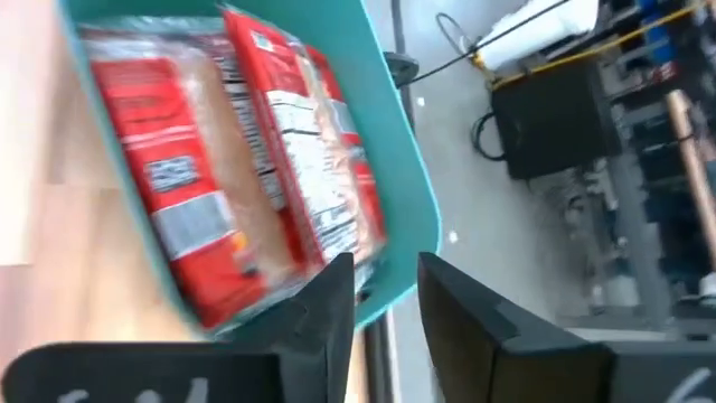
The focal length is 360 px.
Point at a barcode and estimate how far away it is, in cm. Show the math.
Location: (192, 223)
Edges: (186, 202), (203, 245)
Apparent size = sqrt((203 - 186)^2 + (245 - 202)^2) = 46 px
Real size: about 2.6 cm
Distance = focal length * real size / apparent size = 360 * 2.6 / 46 = 20.3 cm
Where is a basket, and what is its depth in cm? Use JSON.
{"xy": [329, 22], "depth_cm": 28.8}
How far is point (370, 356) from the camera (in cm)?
34.5
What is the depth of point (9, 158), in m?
0.218
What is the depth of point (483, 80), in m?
2.227
